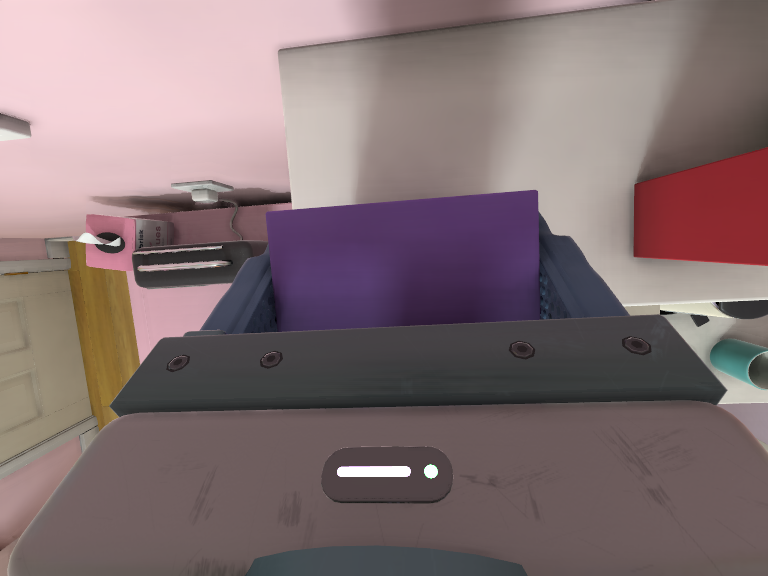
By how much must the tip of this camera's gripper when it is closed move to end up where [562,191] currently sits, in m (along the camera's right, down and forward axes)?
(0.115, -0.042, 0.089)

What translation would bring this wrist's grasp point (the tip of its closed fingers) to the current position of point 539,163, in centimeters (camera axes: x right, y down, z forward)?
(9.9, -6.2, 8.9)

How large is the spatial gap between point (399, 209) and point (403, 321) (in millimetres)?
37

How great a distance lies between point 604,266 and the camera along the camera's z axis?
0.25 metres

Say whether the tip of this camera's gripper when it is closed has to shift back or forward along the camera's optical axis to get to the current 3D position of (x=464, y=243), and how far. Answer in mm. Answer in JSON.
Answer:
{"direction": "back", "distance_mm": 46}

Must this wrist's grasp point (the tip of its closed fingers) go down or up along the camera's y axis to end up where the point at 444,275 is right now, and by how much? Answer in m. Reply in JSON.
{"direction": "down", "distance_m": 0.020}

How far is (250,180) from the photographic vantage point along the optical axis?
713mm

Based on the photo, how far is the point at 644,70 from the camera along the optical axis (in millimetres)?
237

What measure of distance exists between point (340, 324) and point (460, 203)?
5.6cm

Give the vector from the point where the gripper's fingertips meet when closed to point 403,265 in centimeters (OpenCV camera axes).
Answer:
(-0.3, 1.7, -4.3)

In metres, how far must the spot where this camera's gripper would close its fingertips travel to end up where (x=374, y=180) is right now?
0.12

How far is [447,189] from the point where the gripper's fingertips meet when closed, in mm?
113

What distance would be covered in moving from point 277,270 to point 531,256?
8.3cm

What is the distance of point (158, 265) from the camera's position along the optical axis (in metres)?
0.70

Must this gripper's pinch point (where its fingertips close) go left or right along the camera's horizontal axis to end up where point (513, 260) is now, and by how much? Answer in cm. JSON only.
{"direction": "right", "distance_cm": 3.2}

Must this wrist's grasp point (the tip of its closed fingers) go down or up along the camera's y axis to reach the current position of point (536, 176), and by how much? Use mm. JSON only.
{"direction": "up", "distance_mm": 53}

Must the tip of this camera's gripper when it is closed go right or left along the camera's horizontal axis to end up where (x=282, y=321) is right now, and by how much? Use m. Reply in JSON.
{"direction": "left", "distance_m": 0.044}

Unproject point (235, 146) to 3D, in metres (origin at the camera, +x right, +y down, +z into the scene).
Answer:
(-0.199, -0.190, 0.485)

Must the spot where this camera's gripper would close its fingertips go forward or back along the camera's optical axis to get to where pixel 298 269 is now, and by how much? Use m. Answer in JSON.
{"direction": "back", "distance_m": 0.040}

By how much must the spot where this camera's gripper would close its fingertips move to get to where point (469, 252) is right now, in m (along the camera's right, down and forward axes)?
(0.018, 0.013, -0.046)
